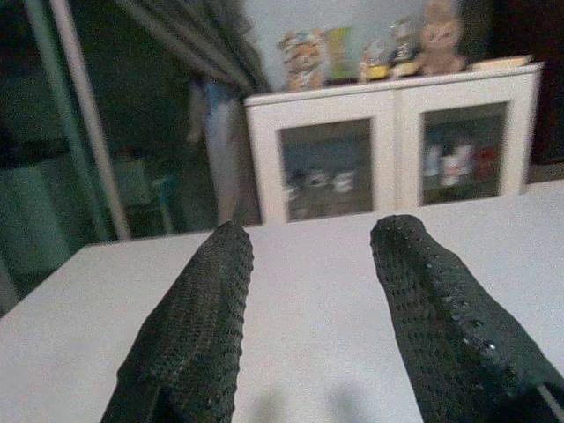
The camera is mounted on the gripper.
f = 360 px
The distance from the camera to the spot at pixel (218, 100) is 1122 mm.
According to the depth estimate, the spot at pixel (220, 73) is 1057 mm from the camera.
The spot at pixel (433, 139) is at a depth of 956 mm.
